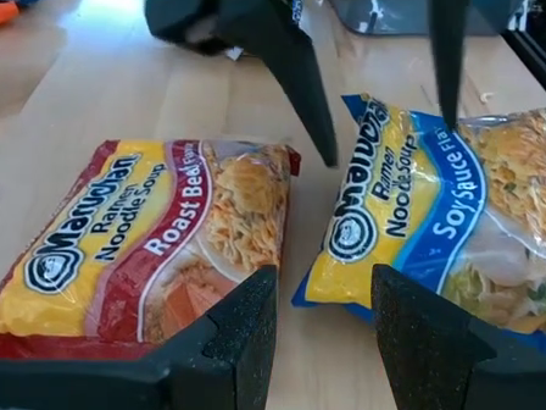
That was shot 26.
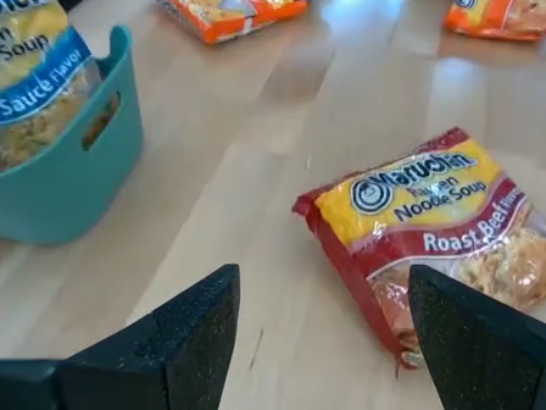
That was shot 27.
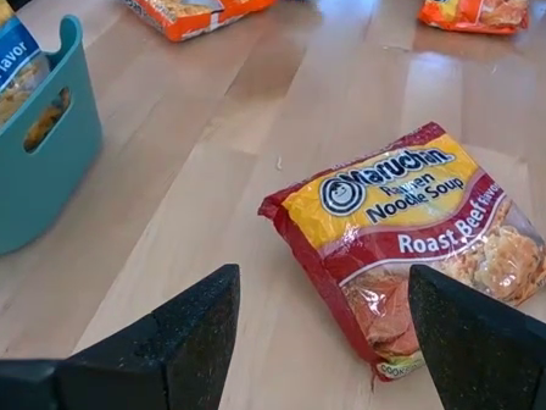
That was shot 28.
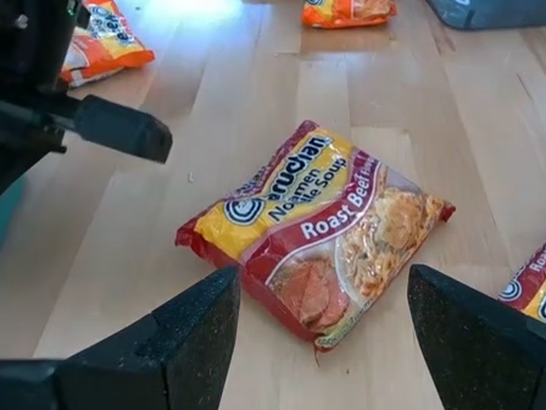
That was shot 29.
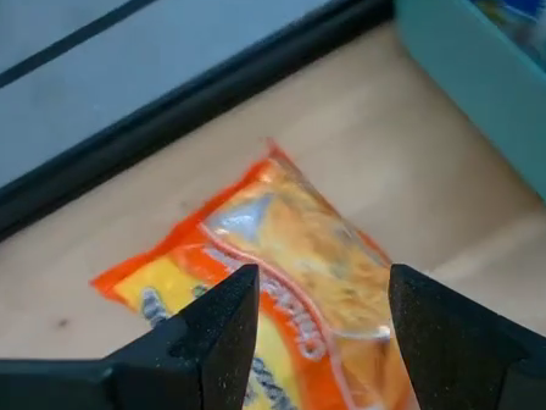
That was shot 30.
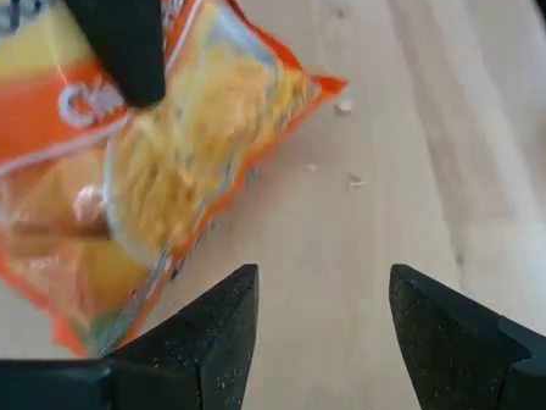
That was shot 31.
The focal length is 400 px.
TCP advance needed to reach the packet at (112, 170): 1.2 cm
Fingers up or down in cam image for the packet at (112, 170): up
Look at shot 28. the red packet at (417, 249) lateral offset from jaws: right by 5.4 cm
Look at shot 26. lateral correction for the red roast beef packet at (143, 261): left by 6.8 cm
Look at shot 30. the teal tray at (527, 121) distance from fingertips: 13.6 cm
